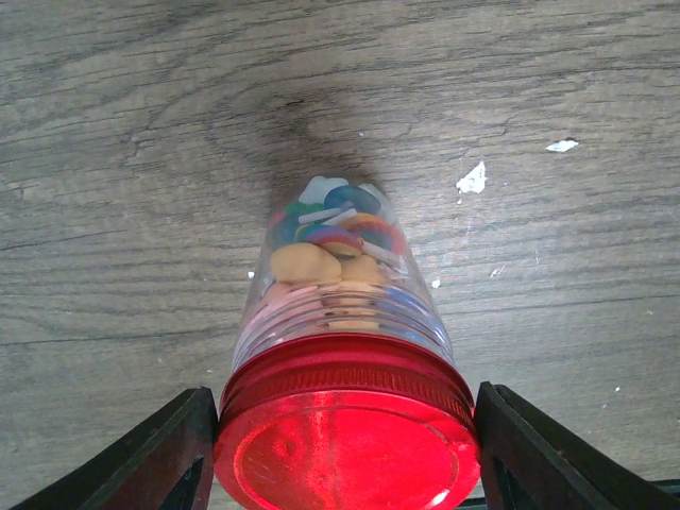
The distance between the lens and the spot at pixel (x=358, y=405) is 3.2 inches.
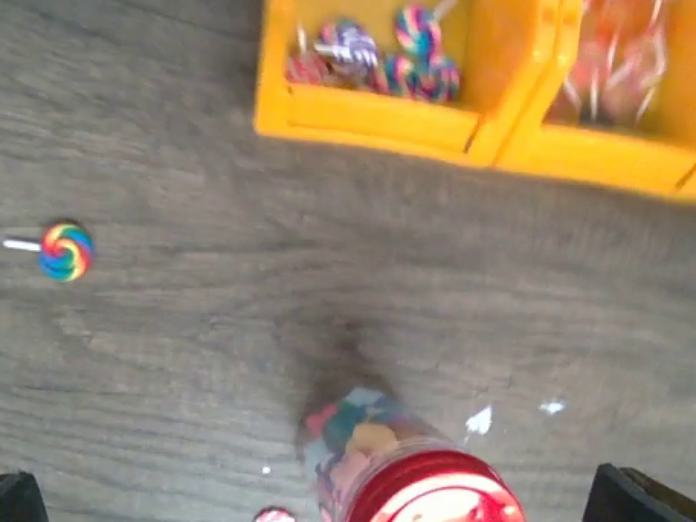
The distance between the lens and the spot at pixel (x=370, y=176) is 12.9 inches.
